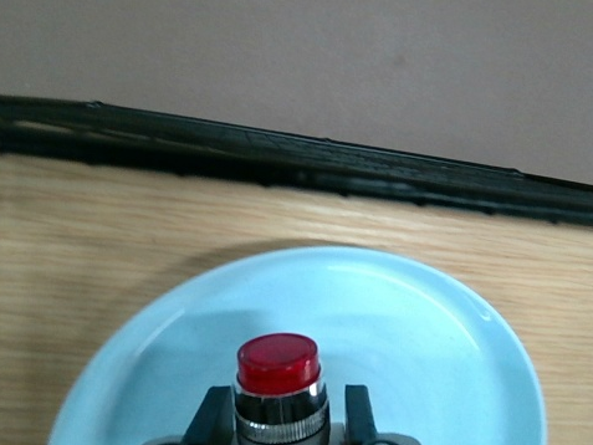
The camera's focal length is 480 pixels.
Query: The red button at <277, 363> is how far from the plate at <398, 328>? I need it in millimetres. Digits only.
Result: 61
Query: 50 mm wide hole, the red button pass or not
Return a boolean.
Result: True
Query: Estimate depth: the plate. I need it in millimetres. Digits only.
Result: 177
